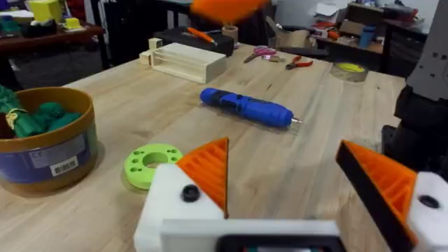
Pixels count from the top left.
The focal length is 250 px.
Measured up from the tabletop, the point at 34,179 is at 37 millimetres.
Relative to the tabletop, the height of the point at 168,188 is 200 millimetres.
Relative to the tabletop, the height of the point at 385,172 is 219 millimetres.
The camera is 282 millimetres above the tabletop.
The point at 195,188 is 203 millimetres above the tabletop.
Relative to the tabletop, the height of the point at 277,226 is 213 millimetres.
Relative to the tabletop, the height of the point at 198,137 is 0 millimetres.
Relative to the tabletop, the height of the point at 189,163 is 199 millimetres.
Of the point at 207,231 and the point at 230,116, the point at 230,116 is lower.
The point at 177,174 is 200 millimetres above the tabletop.
